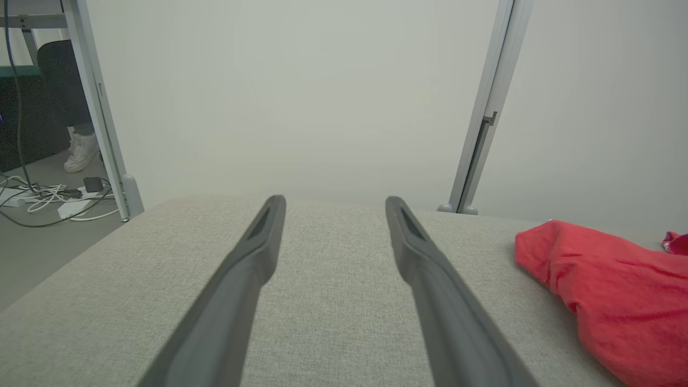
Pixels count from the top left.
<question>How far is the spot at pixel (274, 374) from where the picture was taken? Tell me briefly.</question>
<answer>0.202 m from the camera.</answer>
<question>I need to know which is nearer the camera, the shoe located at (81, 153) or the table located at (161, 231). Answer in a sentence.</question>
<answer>It looks like the table is nearer.</answer>
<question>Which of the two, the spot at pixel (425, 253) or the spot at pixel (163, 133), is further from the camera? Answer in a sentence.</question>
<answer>The spot at pixel (163, 133) is farther.</answer>
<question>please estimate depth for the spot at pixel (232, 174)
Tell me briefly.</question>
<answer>0.781 m from the camera.</answer>
